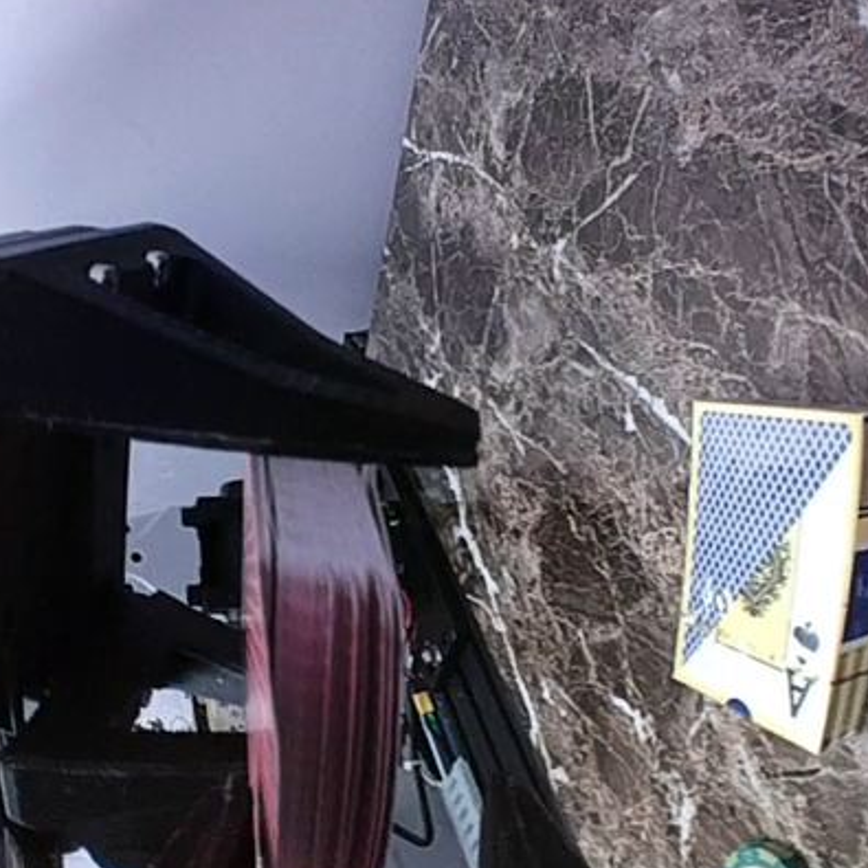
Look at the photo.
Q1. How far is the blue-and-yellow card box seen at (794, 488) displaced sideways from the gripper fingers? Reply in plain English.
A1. My estimate is 0.111 m to the right.

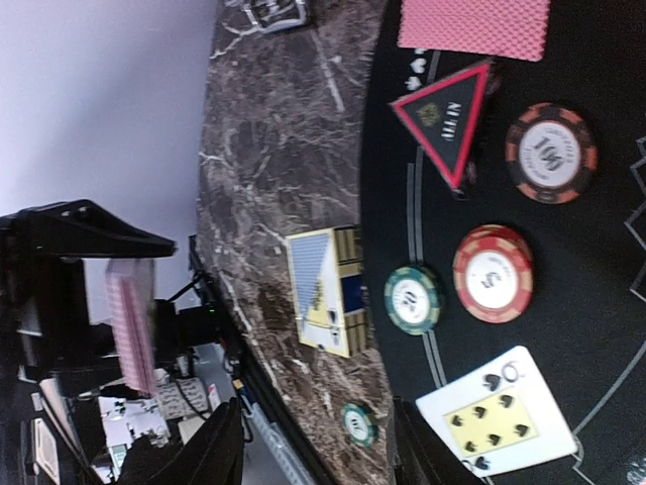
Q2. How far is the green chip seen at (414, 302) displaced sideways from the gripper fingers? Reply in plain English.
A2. My estimate is 0.056 m to the right.

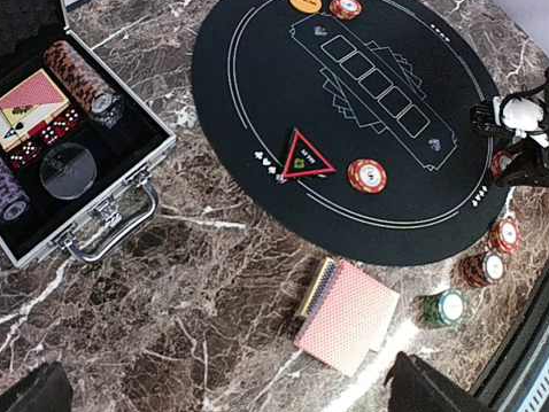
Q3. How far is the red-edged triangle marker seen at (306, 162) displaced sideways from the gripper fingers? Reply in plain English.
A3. My estimate is 0.088 m to the right.

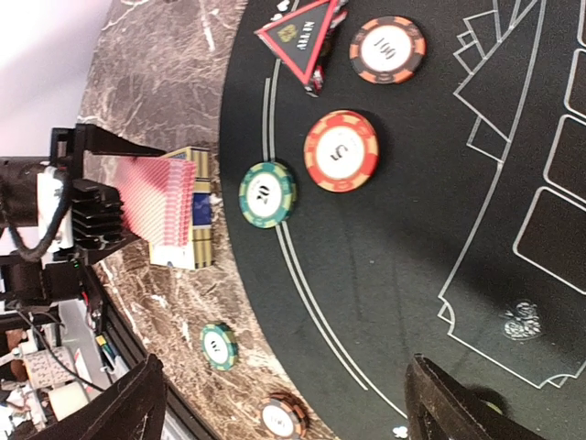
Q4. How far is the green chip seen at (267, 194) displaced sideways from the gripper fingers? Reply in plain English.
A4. My estimate is 0.011 m to the left.

